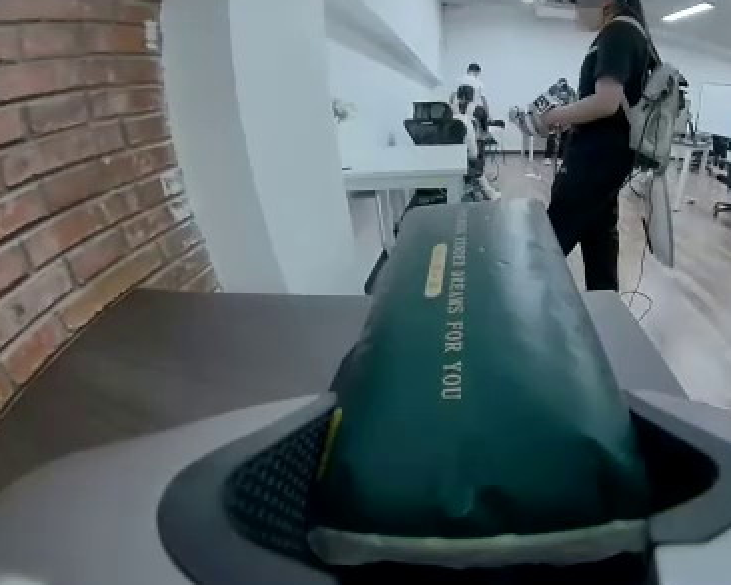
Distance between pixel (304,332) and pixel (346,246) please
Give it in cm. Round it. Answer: About 68 cm apart.
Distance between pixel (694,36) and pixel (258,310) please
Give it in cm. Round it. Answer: About 667 cm apart.
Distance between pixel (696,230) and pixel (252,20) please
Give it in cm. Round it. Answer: About 336 cm apart.
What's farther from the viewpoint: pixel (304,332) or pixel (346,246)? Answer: Pixel (346,246) lies farther out.
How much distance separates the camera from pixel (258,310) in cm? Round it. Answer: Looks like 43 cm.
